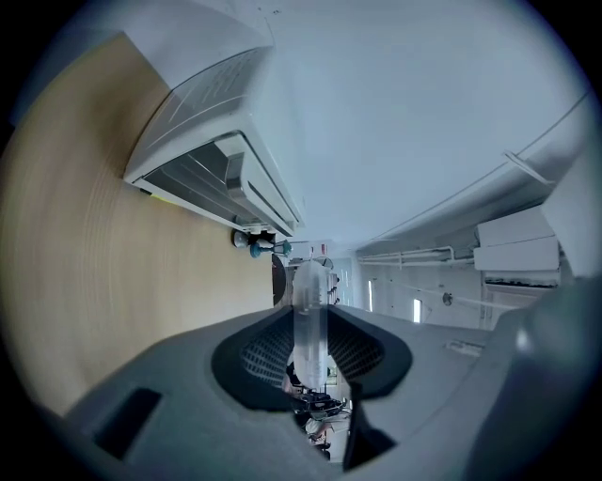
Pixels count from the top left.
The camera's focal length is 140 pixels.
1. What's the distance to the spot at (x=413, y=165) from the camera position? Round it.
~21 in
2. Depth-wise, the spot at (x=302, y=160) or the spot at (x=197, y=245): which comes first?
the spot at (x=197, y=245)
3. Please give distance of the spot at (x=402, y=135) from the spot at (x=197, y=245). Round it.
~29 in
